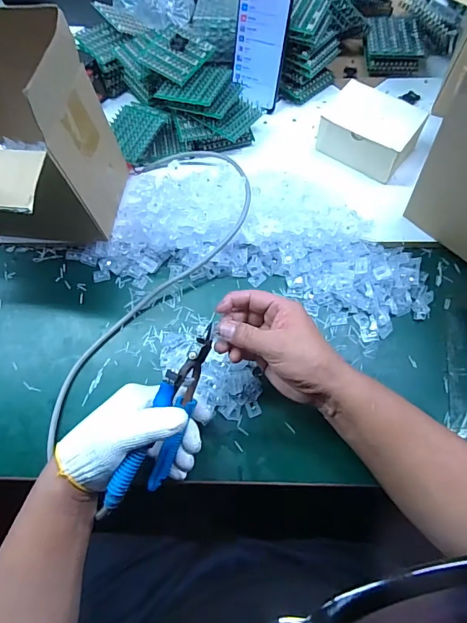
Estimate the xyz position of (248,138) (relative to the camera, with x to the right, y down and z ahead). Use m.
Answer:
(0.023, -0.261, 0.610)

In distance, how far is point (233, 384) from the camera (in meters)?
0.483

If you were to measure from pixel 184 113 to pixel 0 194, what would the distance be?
1.011 feet

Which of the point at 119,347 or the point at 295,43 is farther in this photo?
the point at 295,43

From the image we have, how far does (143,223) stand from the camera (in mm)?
539

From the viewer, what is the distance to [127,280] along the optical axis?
547mm

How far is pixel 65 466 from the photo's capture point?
0.386 m

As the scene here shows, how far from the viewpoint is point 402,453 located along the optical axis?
0.385m

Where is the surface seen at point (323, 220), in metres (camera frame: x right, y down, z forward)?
(0.118, -0.119, 0.530)

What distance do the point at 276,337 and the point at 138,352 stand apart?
0.196 metres

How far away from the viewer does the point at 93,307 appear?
54.2 centimetres

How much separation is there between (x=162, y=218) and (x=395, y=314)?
32.1 cm

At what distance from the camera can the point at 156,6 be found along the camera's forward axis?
1.933 ft

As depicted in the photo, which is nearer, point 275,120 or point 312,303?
point 312,303

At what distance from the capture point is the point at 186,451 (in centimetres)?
44.1

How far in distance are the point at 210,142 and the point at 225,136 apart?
0.083ft

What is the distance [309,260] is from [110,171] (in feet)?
0.938

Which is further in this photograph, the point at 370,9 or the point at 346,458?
the point at 370,9

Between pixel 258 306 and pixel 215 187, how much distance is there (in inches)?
7.93

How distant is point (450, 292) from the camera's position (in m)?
0.527

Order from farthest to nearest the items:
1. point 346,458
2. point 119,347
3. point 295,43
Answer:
point 295,43 > point 119,347 > point 346,458

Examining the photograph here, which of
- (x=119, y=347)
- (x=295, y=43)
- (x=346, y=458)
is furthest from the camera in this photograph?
(x=295, y=43)

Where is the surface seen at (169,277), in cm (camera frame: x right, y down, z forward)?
(-8.4, -4.5, 54.5)
